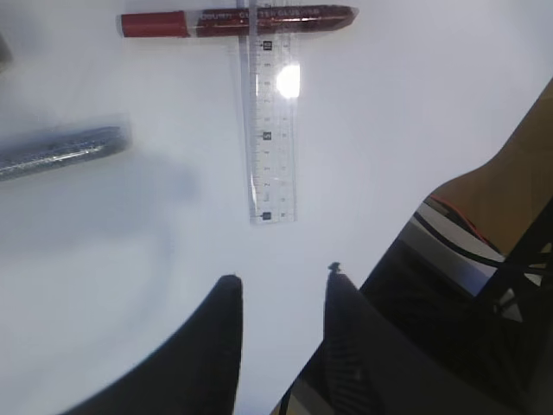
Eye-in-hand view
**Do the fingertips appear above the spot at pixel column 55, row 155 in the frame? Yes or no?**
No.

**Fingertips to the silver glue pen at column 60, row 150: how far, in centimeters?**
The silver glue pen at column 60, row 150 is 16.2 centimeters away.

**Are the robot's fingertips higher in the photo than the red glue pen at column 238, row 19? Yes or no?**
No.

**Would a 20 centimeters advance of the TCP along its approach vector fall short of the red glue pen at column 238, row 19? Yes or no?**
no

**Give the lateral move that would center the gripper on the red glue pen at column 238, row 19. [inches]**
It comes to 0.9 inches to the left.

